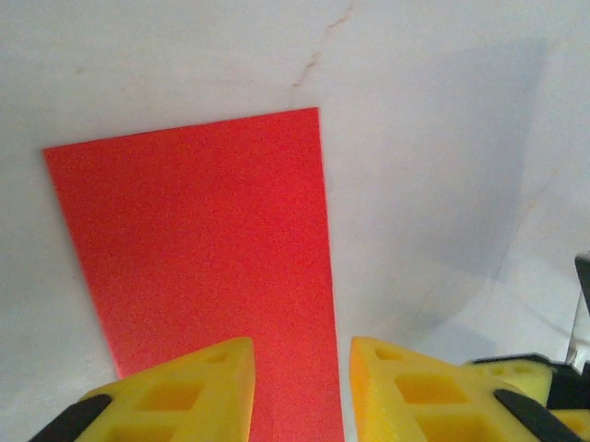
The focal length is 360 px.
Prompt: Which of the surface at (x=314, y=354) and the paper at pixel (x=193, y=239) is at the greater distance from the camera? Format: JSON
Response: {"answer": "surface at (x=314, y=354)"}

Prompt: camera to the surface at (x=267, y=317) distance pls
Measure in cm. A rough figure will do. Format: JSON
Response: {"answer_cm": 15}

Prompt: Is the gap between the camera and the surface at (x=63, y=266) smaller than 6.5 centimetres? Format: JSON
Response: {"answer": false}

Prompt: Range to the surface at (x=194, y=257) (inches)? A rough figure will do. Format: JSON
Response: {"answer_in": 5}

